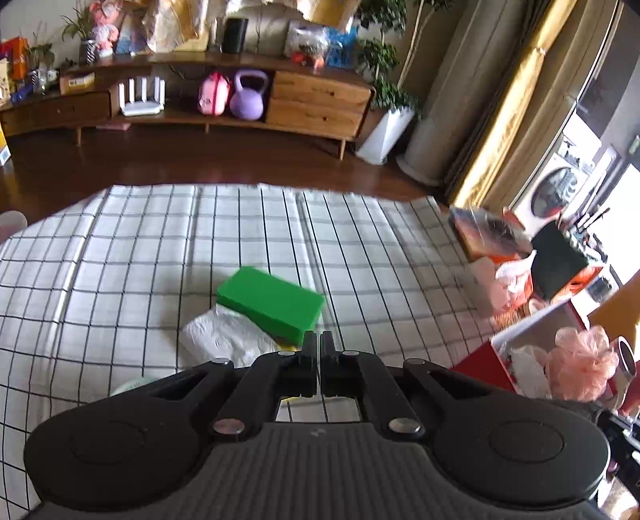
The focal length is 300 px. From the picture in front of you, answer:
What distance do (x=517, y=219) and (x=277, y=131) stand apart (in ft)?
4.68

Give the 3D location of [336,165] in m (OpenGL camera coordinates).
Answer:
(0.105, 0.543, -1.551)

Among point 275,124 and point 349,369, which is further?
point 275,124

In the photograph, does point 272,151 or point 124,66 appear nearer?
point 124,66

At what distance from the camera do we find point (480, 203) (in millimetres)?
1536

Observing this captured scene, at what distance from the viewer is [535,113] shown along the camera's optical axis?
1090mm

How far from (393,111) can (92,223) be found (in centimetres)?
144.4

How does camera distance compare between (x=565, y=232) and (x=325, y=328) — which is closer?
(x=325, y=328)

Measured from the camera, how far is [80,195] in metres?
0.97

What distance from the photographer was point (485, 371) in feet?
0.85

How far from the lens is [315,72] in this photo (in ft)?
4.02

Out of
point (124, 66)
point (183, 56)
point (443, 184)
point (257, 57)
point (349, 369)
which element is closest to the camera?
point (349, 369)

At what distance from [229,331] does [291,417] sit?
106 millimetres

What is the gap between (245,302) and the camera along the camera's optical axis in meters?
0.29

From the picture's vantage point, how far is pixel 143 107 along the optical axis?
1.19 m

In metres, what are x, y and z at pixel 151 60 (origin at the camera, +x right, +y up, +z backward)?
(-0.777, 0.962, -0.992)

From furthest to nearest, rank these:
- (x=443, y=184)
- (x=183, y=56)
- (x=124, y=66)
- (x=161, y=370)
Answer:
1. (x=443, y=184)
2. (x=183, y=56)
3. (x=124, y=66)
4. (x=161, y=370)

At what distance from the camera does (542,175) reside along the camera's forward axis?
1.37m

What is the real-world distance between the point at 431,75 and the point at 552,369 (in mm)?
1646

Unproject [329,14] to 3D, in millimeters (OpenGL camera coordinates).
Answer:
(59, 1243, -1091)

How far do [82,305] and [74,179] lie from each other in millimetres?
1218

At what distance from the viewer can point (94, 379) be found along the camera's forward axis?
0.22 metres

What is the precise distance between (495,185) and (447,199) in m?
0.32
